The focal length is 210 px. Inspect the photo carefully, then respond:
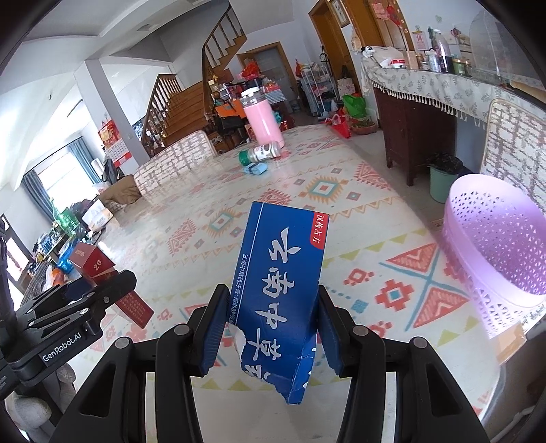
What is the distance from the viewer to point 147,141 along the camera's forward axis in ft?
9.332

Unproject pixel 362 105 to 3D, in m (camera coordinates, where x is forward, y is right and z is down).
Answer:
(2.265, 1.275, -1.786)

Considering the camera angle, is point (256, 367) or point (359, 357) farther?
point (256, 367)

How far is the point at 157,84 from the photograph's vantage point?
3285mm

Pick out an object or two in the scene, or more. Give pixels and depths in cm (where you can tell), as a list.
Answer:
- lilac basket [494,238]
- blue box [280,292]: 10.3 cm

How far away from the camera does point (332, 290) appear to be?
7.62 inches

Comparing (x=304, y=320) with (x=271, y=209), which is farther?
(x=271, y=209)

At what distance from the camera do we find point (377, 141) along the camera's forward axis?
200.1 cm

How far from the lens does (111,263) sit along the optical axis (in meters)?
0.134

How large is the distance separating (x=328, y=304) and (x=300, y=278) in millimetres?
19

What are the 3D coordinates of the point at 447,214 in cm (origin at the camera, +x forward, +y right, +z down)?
(17.2, 20.1, -2.4)

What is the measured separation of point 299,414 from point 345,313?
0.109m

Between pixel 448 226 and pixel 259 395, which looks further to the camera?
pixel 448 226

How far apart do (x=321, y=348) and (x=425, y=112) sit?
1.538 m

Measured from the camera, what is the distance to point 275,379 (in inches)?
3.62

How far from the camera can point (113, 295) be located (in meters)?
0.123

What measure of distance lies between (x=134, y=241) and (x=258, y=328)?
514mm

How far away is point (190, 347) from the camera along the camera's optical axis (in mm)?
70
